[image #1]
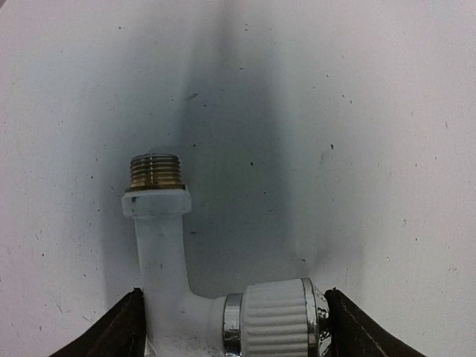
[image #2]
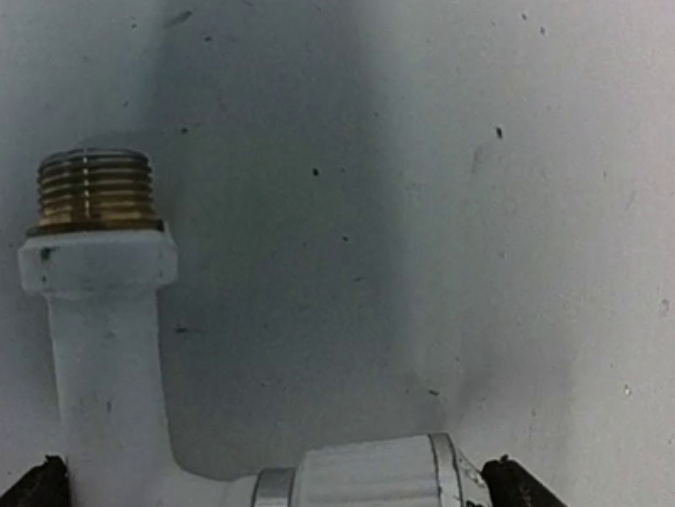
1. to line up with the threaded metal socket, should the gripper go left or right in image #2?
left
